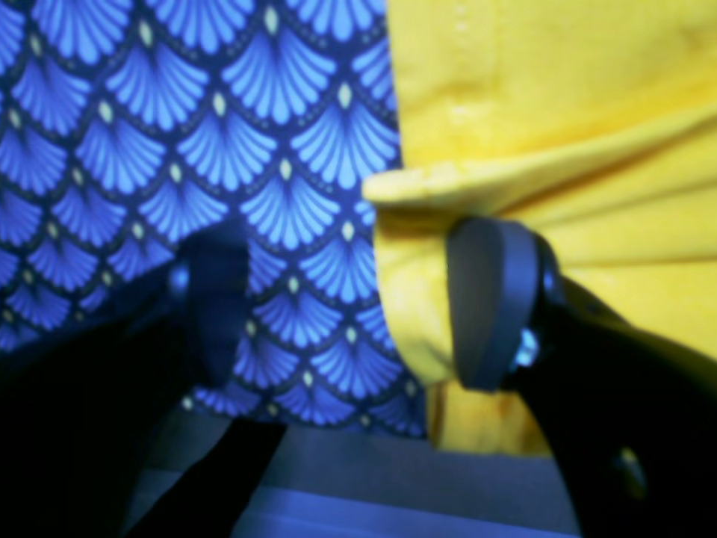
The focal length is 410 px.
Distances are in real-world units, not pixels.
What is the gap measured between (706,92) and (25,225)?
0.719 ft

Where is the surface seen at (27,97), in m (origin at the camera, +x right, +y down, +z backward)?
(-0.109, -0.056, -0.131)

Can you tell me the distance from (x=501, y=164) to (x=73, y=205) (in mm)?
145

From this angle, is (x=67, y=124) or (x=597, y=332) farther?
(x=67, y=124)

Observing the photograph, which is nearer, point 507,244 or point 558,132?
point 507,244

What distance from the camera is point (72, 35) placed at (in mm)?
119

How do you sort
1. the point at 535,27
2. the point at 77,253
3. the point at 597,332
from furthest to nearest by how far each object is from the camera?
the point at 77,253 > the point at 535,27 > the point at 597,332

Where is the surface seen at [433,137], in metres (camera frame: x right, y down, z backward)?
(0.020, -0.035, -0.110)

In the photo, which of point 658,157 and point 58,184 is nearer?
point 658,157

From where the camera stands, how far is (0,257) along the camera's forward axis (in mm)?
161

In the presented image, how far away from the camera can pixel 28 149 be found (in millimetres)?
138

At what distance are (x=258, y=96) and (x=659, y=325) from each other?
0.129 metres

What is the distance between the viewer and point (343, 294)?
0.452 ft

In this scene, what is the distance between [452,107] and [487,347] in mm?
64

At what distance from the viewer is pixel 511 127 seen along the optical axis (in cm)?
10.6

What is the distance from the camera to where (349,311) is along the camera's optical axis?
14.0 centimetres

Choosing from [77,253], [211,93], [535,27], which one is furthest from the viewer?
[77,253]

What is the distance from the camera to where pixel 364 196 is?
11.6 cm

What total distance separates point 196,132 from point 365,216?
0.191 feet

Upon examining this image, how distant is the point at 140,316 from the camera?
0.241 ft

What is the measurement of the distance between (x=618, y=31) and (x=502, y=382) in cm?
8.5

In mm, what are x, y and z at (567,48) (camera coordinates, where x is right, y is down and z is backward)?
(50, -53, -98)

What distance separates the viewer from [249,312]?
14.9 centimetres
